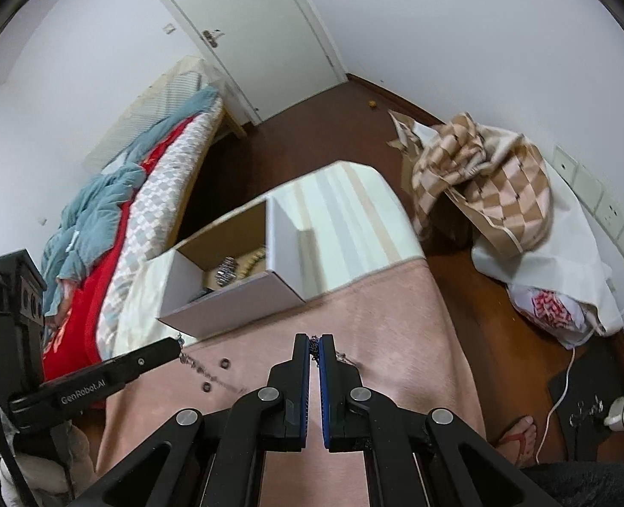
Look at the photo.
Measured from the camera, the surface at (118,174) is 879 mm away.
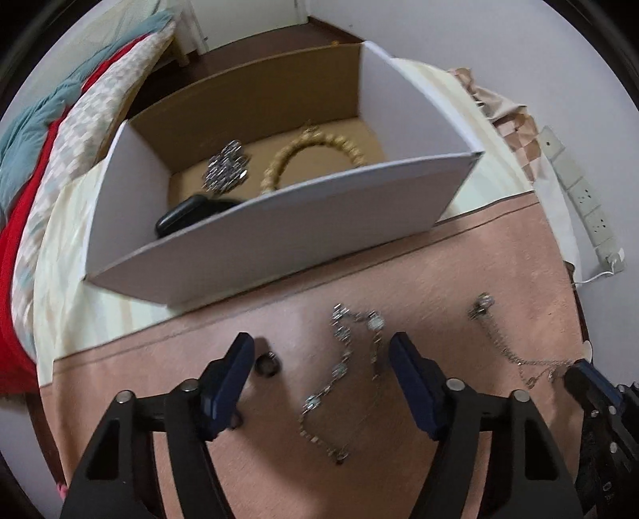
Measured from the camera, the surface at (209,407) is 65 mm away.
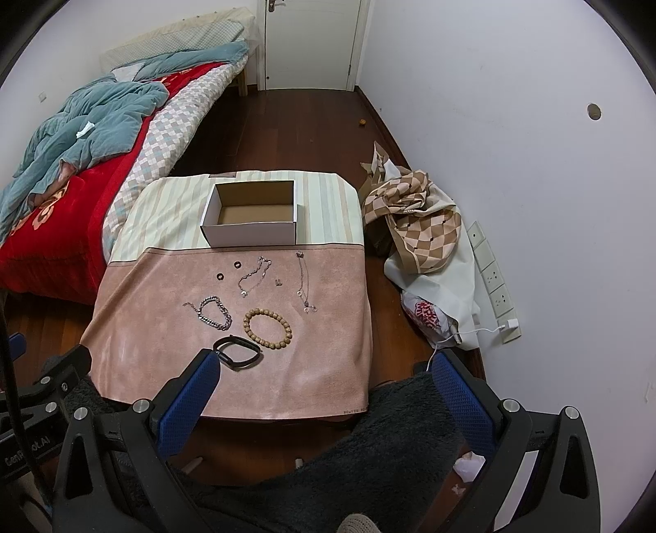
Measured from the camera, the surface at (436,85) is 838 mm away.
